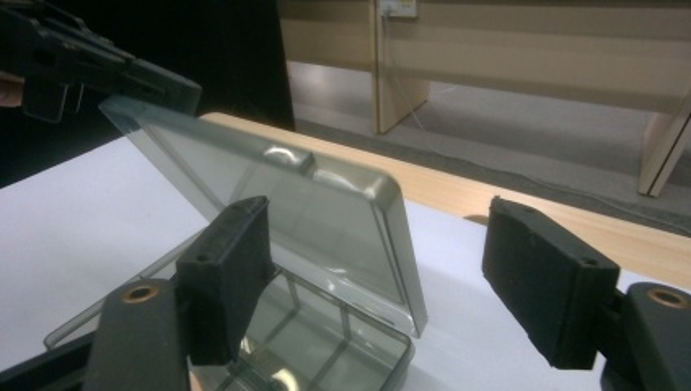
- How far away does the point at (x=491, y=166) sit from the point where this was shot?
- Depth: 1509 millimetres.
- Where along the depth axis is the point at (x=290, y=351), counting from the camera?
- I'd say 245 millimetres.
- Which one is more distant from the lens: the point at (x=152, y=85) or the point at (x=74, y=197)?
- I'd go with the point at (x=74, y=197).
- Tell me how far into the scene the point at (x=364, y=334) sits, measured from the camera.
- It's 239 millimetres away.
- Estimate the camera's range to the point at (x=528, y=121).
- Somewhere near 1799 millimetres.
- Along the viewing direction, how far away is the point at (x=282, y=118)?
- I'd estimate 1578 millimetres.
